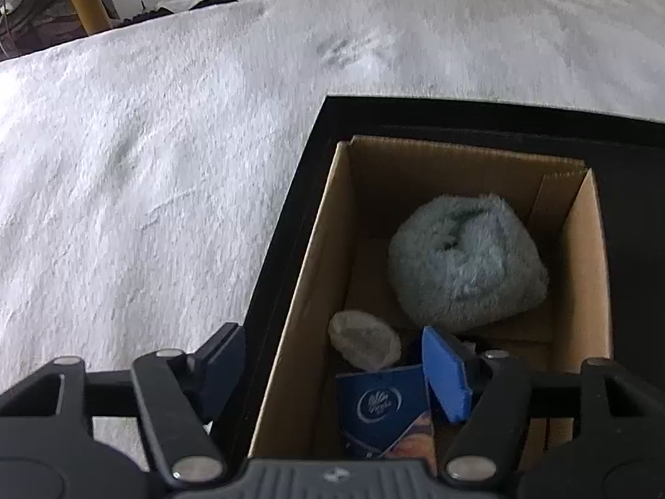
### What is the camera-relative position of the fluffy grey-blue ball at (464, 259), in meters, with the axes x right, y down, z forward?
(0.067, 0.021, 0.237)

